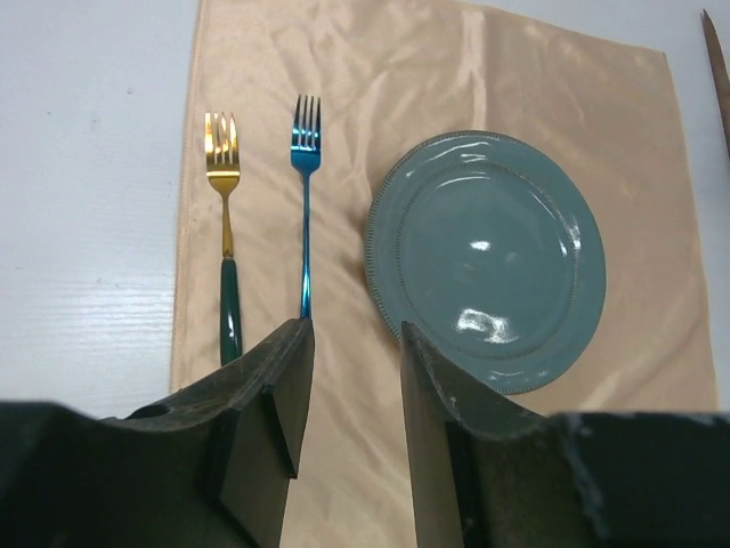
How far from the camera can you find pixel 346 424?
1.070 ft

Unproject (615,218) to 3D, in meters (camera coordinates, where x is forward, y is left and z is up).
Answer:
(0.428, -0.237, 0.058)

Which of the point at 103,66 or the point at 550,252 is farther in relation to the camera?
the point at 550,252

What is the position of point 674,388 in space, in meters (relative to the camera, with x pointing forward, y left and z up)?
(0.409, -0.283, -0.102)

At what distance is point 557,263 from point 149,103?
13.88 inches

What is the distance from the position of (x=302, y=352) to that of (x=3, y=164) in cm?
30.5

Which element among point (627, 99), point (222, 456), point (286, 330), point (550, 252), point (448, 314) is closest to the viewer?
point (222, 456)

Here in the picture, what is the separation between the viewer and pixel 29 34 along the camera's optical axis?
0.317m

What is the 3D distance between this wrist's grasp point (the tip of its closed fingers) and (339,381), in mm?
191

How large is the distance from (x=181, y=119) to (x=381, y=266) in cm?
18.6

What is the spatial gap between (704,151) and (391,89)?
0.352 metres

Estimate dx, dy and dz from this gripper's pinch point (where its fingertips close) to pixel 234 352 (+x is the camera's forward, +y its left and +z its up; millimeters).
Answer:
(157, 89, -34)

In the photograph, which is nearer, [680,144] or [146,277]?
[146,277]

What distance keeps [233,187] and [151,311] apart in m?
0.106

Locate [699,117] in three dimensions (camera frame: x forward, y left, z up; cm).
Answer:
(48.1, -35.9, 17.6)

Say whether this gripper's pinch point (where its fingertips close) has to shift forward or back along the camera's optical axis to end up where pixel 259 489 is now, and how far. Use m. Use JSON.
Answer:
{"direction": "back", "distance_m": 0.070}

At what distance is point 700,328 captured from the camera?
429 mm

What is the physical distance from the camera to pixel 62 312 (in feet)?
0.952

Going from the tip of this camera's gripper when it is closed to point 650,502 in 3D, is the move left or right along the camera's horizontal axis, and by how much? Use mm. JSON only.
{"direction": "right", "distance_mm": 23}

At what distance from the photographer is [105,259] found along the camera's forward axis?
0.303 m

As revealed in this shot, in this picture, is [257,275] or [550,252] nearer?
[257,275]

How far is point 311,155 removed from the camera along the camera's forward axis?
35.2 cm

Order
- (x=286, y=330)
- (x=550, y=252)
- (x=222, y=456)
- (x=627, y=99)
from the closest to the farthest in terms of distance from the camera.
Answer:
1. (x=222, y=456)
2. (x=286, y=330)
3. (x=550, y=252)
4. (x=627, y=99)

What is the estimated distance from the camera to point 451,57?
0.412 metres

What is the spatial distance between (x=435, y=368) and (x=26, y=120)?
0.351m

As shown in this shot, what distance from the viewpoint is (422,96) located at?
1.297ft

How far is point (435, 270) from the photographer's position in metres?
0.358
